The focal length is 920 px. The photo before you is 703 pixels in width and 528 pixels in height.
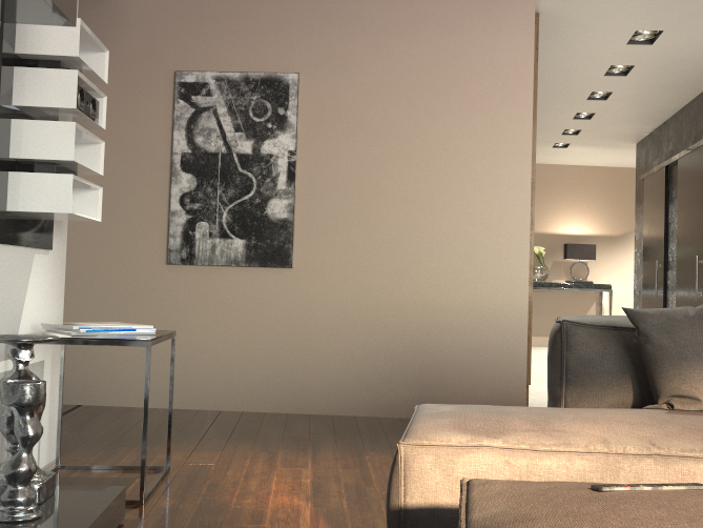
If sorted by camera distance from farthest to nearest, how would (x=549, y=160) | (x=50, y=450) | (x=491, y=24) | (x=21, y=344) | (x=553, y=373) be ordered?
1. (x=549, y=160)
2. (x=491, y=24)
3. (x=50, y=450)
4. (x=553, y=373)
5. (x=21, y=344)

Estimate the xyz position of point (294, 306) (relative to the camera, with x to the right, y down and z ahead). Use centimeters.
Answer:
(-33, 25, 552)

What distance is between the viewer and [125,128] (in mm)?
5668

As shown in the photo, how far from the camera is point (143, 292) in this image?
5632 mm

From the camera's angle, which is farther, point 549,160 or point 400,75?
point 549,160

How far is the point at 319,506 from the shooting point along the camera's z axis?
3252 millimetres

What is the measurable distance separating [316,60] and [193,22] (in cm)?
79

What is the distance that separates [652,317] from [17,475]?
6.27 feet

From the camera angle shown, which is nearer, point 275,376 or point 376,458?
point 376,458

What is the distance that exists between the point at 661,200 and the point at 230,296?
204 inches

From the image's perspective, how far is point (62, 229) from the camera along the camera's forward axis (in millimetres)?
3962

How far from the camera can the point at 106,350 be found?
565 cm

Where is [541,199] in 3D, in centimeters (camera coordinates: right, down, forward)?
(262, -89, 1257)

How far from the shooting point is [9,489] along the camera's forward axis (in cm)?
258

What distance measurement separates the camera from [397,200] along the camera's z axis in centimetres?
546

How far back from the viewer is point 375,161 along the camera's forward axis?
5.48 meters

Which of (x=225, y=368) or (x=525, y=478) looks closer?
(x=525, y=478)

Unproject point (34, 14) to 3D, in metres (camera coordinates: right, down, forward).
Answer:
(-0.83, -0.66, 2.46)

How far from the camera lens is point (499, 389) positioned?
17.6ft

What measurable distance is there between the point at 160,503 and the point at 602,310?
10185mm

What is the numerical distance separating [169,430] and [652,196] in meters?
6.97

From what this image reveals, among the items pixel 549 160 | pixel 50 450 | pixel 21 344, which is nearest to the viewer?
pixel 21 344

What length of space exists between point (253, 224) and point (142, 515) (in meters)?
2.66
